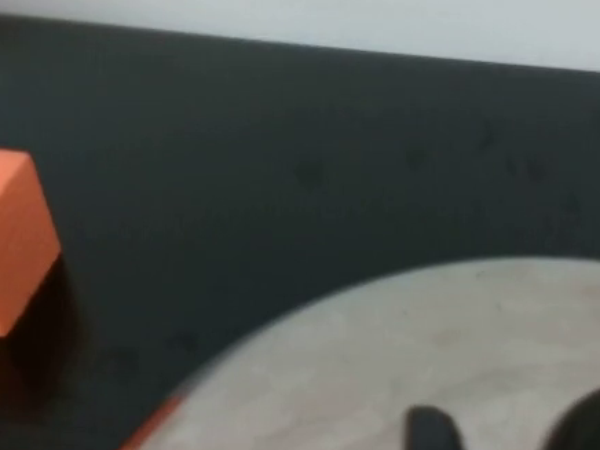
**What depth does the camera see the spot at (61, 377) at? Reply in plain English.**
The distance between the lens and the spot at (61, 377) is 8.1 inches.

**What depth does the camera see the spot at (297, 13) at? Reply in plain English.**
The distance between the lens and the spot at (297, 13) is 13.0 inches.

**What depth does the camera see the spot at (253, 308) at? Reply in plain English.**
The distance between the lens and the spot at (253, 308) is 8.7 inches.

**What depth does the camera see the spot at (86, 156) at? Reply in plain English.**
The distance between the lens and the spot at (86, 156) is 10.9 inches.

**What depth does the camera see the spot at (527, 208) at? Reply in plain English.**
The distance between the lens and the spot at (527, 208) is 9.9 inches.

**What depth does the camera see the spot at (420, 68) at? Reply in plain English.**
The distance between the lens and the spot at (420, 68) is 12.5 inches.

